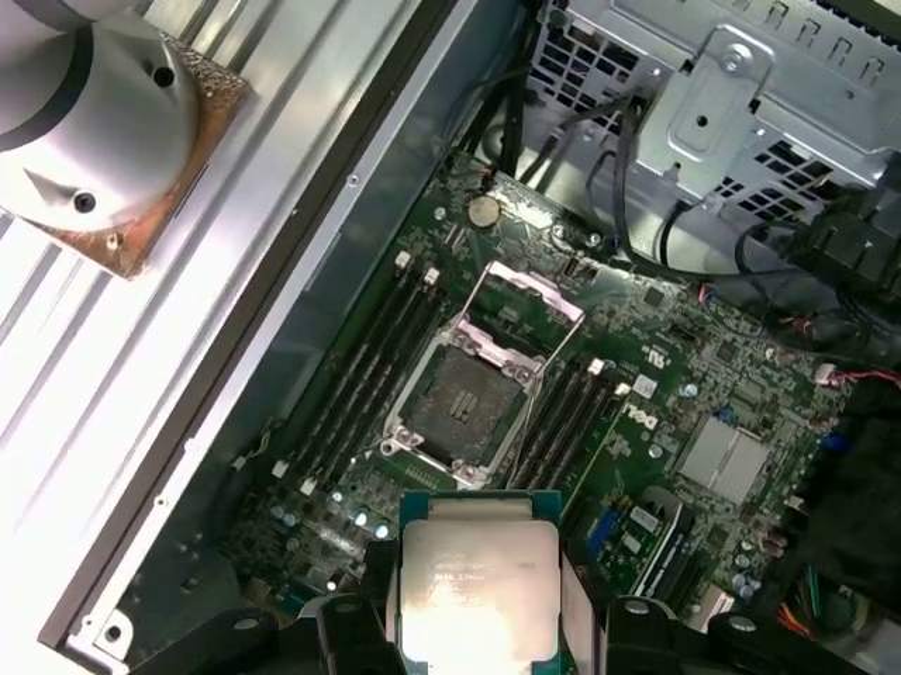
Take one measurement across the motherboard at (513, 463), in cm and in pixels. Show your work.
Actual size: about 30.7 cm
Endpoints: (324, 358), (753, 597)
Size in the image = sqrt((753 - 324)^2 + (597 - 358)^2) = 491 px
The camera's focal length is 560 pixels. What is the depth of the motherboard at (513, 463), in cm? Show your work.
Depth = focal length * actual size / size in the image = 560 * 30.7 / 491 = 35.0 cm
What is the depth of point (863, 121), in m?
0.282
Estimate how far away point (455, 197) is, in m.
0.361
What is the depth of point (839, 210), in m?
0.298
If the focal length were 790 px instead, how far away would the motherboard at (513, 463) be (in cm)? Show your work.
Depth = focal length * actual size / size in the image = 790 * 30.7 / 491 = 49.4 cm
